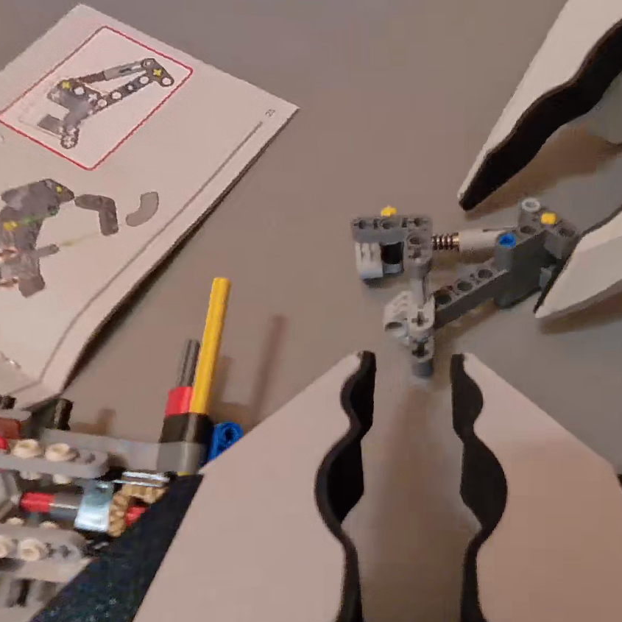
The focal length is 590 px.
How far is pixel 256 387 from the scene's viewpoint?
0.193m

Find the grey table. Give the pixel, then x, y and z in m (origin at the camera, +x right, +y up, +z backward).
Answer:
[397, 38], at (0.038, 0.105, -0.260)

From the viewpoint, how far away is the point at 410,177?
0.226 meters

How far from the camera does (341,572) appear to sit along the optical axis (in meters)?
0.074

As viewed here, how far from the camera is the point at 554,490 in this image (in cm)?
8.4

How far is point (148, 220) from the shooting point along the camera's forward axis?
22.6cm

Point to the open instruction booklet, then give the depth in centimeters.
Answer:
(15, 207), 23.3 centimeters

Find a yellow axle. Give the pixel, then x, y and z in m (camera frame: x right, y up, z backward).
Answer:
[210,344], at (-0.025, -0.011, -0.169)

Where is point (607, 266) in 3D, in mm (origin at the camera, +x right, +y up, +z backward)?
(82, 12, -157)

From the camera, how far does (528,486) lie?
0.281ft

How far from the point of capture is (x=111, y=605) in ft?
0.243

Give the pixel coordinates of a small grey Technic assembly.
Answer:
[462, 264]

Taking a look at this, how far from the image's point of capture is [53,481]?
17.5 cm
